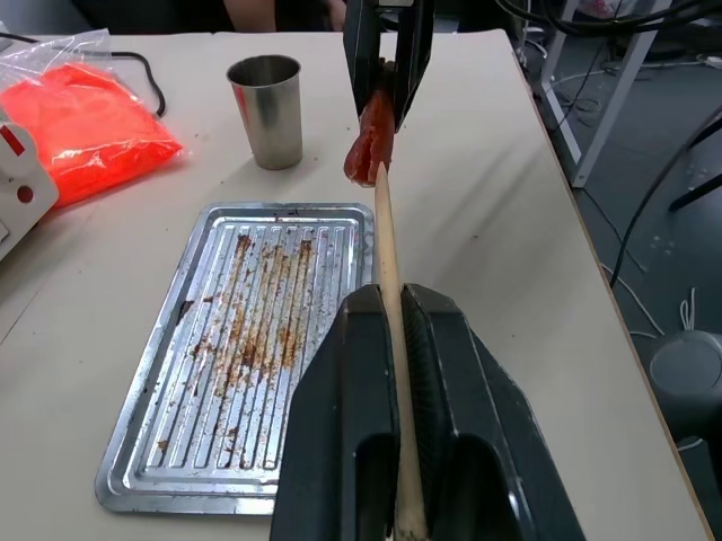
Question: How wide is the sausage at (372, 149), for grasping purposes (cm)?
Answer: Roughly 1.3 centimeters.

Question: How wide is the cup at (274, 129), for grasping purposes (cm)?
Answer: Roughly 4.9 centimeters.

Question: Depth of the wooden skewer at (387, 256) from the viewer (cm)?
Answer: Depth: 9.9 centimeters.

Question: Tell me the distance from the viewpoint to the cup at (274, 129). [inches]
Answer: That's 14.5 inches.

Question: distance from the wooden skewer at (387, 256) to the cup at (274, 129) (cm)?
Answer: roughly 30.2 centimeters

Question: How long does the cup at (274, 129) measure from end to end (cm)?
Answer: My estimate is 9.5 centimeters.

